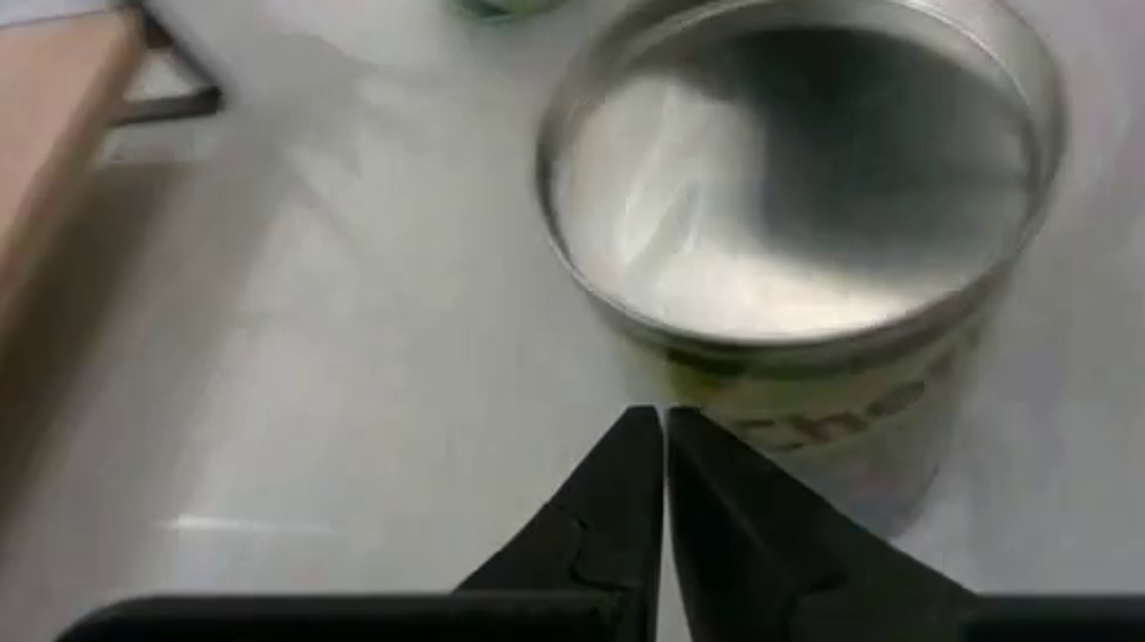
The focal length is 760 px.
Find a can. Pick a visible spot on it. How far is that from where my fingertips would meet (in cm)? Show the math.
Where the fingertips would meet: at (665, 439), depth ≈ 11.0 cm
Can: at (804, 133), depth ≈ 10.7 cm
Ahead = object depth - fingertip depth = 10.7 - 11.0 = -0.3 cm
Right of the fingertips ≈ 2.0 cm
Down from the fingertips ≈ -4.4 cm
Total distance = √(ahead² + right² + down²) = √((-0.3)² + 2.0² + (-4.4)²) = 4.8 cm
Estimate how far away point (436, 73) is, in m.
0.28
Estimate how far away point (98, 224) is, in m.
0.28
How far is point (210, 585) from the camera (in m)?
0.19
